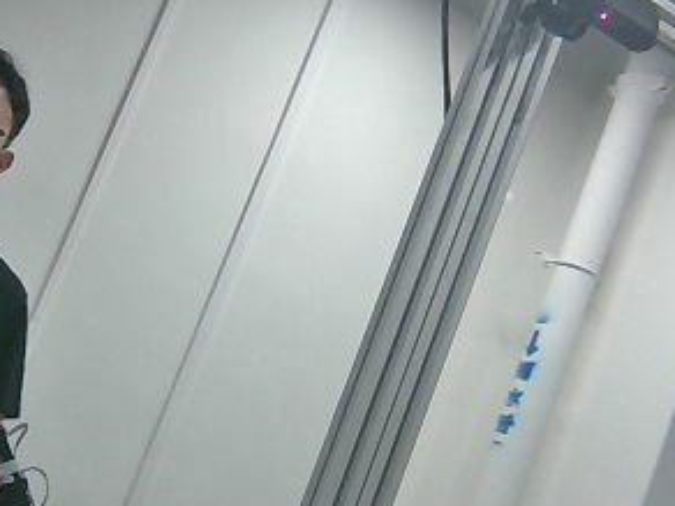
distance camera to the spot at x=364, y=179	3.11 m
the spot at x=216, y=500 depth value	2.84 m
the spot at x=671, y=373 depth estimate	2.75 m
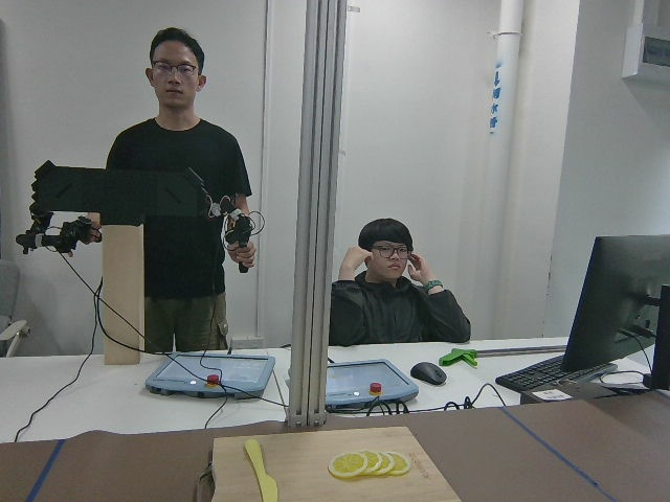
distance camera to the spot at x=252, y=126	2.66 m
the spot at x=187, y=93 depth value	1.72 m
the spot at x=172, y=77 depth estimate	1.67 m
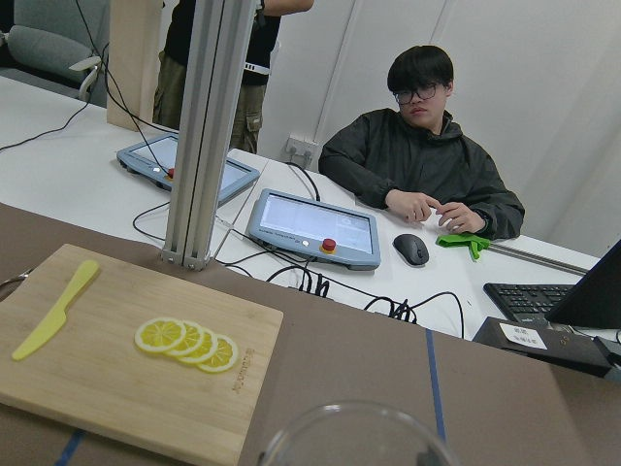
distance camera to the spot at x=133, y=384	0.49 m
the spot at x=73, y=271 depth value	0.60 m
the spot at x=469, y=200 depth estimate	1.42 m
